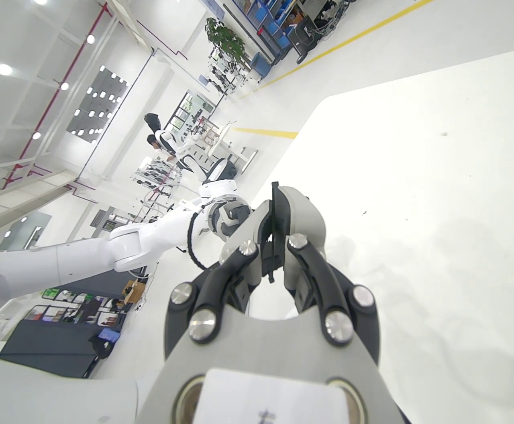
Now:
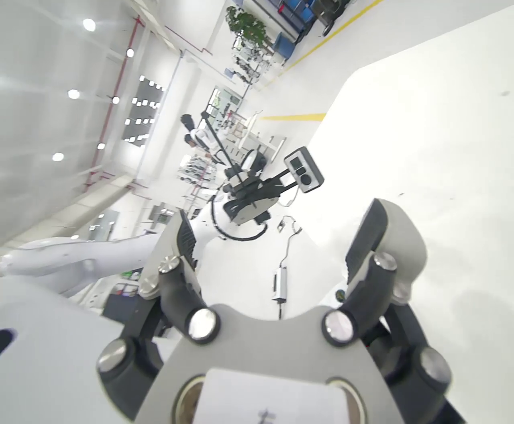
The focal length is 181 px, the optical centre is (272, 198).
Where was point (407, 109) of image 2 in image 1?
[368, 139]
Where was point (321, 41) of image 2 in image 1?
[296, 67]
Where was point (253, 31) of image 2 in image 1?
[231, 45]
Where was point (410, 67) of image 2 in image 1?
[370, 103]
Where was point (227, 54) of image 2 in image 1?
[203, 61]
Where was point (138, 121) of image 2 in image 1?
[91, 113]
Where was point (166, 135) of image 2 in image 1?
[124, 132]
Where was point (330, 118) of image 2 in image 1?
[302, 137]
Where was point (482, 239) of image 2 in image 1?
[429, 259]
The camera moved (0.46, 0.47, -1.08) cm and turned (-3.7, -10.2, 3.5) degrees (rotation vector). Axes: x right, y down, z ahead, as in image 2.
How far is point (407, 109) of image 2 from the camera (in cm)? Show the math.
Match in image 1: (368, 139)
Lens distortion: small
Without the rotation = (368, 139) rotated by (3.7, 10.2, -3.5) degrees = (413, 110)
Shift in x = 413 − 407 = 6 px, too small to triangulate
Estimated depth ≈ 42.6 cm
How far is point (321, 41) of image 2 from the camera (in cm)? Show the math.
Match in image 1: (296, 67)
Lens distortion: small
Without the rotation = (296, 67) rotated by (3.7, 10.2, -3.5) degrees = (323, 40)
Shift in x = 323 − 321 = 2 px, too small to triangulate
Estimated depth ≈ 321.4 cm
